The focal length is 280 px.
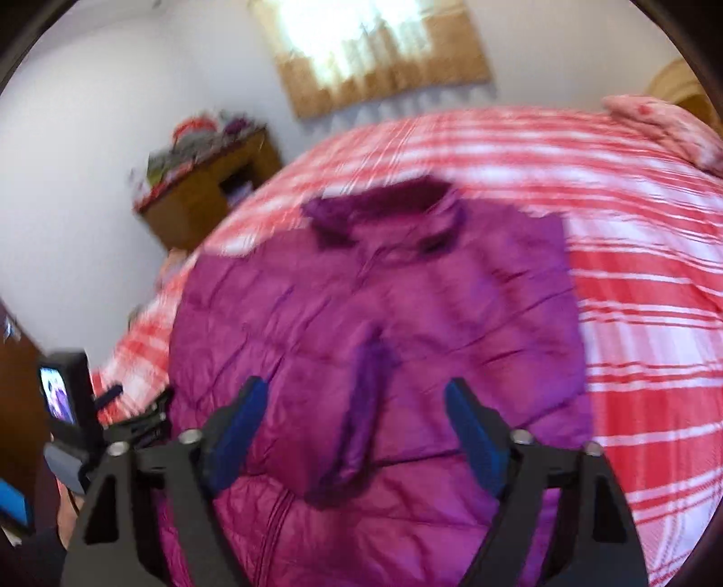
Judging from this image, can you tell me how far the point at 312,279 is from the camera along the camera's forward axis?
0.285 m

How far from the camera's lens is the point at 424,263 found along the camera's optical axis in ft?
0.769

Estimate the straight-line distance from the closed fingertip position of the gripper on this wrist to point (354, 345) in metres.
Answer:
0.034

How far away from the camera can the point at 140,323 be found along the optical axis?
1.424 feet

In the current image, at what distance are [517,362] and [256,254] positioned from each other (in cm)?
32.9

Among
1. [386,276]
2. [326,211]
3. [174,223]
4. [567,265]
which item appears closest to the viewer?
[567,265]

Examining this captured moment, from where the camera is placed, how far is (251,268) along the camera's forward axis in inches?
11.59

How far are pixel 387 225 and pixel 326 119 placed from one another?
6.465 feet

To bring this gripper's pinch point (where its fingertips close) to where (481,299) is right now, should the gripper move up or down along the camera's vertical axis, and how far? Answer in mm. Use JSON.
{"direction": "up", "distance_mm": 43}

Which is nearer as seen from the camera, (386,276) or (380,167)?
(386,276)

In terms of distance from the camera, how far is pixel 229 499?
0.150 metres

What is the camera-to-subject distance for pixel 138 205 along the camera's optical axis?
133.8 cm

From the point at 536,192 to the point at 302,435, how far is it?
16.00 inches

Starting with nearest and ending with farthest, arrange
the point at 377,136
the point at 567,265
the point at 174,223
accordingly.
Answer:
the point at 567,265 → the point at 377,136 → the point at 174,223

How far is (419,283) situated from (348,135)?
41.48 inches

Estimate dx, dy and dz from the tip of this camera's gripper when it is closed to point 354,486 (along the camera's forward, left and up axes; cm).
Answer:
(0.8, 0.0, -6.8)

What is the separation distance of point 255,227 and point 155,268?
1607 mm

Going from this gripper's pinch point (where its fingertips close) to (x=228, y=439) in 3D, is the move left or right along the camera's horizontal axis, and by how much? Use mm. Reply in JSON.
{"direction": "left", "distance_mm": 39}

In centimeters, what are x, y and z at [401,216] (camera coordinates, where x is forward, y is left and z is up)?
(33.0, -6.0, 11.5)

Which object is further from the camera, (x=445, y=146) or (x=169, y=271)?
(x=169, y=271)

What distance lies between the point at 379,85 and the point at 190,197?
1.417m

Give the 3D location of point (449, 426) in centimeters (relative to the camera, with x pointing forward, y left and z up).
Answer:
(14.2, -5.6, -6.8)

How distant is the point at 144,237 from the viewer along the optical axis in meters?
1.486

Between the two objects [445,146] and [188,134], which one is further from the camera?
[188,134]

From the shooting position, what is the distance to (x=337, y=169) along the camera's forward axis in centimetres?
63.6

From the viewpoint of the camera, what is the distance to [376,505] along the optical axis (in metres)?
0.125

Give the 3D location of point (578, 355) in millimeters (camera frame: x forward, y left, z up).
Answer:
(132, -145, -31)
